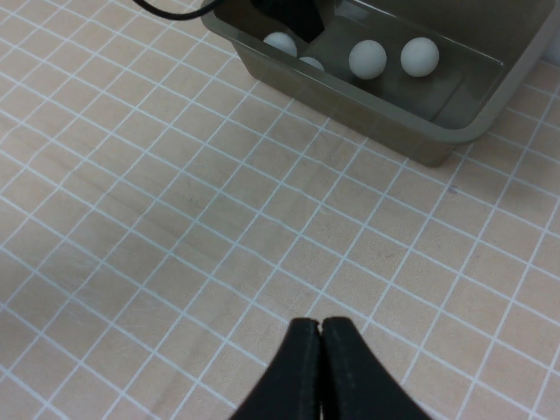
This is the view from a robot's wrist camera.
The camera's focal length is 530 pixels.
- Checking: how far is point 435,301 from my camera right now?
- about 45.2 cm
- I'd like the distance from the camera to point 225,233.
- about 50.4 cm
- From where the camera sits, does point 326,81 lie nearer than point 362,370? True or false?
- false
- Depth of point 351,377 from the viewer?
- about 8.7 cm
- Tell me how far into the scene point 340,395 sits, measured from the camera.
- about 8.4 cm
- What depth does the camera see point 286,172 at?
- about 53.2 cm
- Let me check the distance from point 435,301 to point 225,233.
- about 20.2 cm
